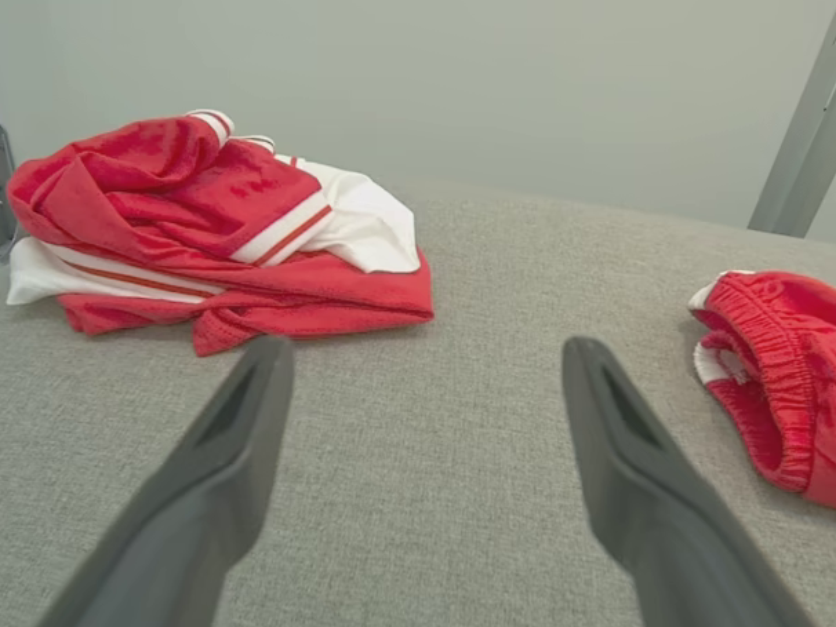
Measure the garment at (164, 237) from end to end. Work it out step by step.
Actual span ~ 20.7 cm
Endpoints: (11, 260), (402, 204)
Span in the image = sqrt((402 - 11)**2 + (260 - 204)**2) = 395 px
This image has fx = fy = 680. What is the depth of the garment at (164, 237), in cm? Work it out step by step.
Distance from the camera = focal length * actual span / span in the image = 680 * 20.7 / 395 = 35.6 cm
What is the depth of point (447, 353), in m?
0.330
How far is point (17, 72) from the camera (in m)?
0.835
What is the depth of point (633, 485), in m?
0.079
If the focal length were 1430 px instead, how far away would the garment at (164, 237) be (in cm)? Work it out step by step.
Distance from the camera = focal length * actual span / span in the image = 1430 * 20.7 / 395 = 74.9 cm
